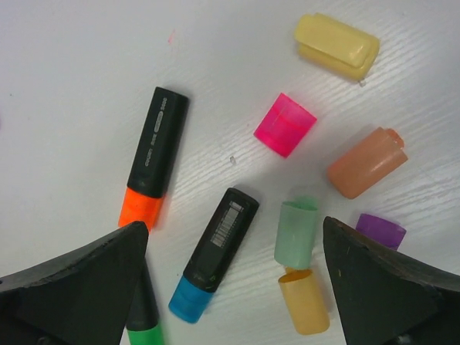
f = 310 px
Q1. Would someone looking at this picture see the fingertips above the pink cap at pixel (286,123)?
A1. No.

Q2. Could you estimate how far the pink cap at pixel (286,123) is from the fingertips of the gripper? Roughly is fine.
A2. The fingertips are 0.07 m from the pink cap at pixel (286,123).

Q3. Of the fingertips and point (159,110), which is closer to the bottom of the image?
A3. The fingertips are closer to the bottom edge than point (159,110).

